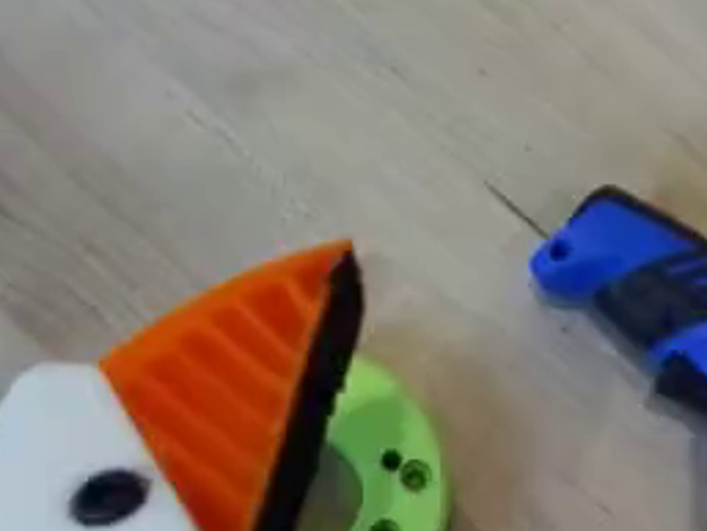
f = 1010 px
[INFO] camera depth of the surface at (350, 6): 38.2 cm
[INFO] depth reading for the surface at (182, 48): 37.6 cm
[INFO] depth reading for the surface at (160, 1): 38.2 cm
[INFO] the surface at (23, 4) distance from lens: 38.1 cm
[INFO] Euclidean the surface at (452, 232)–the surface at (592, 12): 11.1 cm
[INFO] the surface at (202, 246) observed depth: 35.0 cm
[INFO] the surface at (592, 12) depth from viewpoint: 38.4 cm
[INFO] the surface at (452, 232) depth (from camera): 35.2 cm
